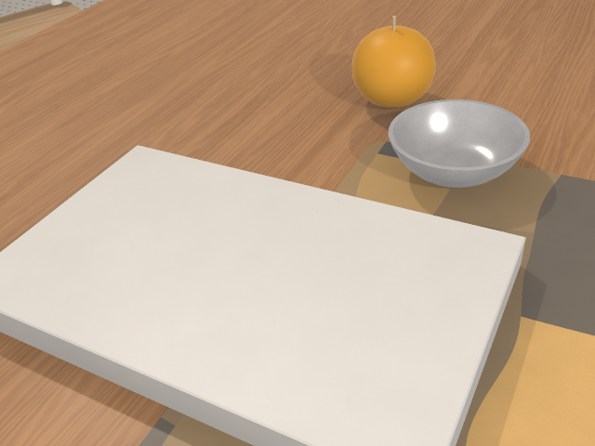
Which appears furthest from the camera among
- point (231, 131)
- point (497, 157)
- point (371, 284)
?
point (231, 131)

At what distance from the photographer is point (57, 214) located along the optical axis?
14.58 inches

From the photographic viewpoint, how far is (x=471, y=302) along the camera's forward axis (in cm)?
28.8

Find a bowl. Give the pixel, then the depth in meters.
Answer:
[458, 141], 0.424 meters

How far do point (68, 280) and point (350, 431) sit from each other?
6.72 inches

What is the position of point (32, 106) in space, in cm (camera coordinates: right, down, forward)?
(-22.9, -10.1, 53.4)

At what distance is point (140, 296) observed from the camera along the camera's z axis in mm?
309

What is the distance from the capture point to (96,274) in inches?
12.79

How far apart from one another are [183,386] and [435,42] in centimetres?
42.5

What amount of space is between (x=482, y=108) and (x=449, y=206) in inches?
3.28

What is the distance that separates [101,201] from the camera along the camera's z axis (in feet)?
1.24

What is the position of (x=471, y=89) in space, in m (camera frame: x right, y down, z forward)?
(0.139, -0.106, 0.494)

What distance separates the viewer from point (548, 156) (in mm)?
412

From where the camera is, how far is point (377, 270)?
1.016ft

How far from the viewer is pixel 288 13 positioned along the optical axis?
25.94 inches

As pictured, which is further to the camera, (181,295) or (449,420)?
(181,295)

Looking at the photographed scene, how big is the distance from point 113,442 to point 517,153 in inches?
10.57

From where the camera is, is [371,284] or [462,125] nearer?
[371,284]
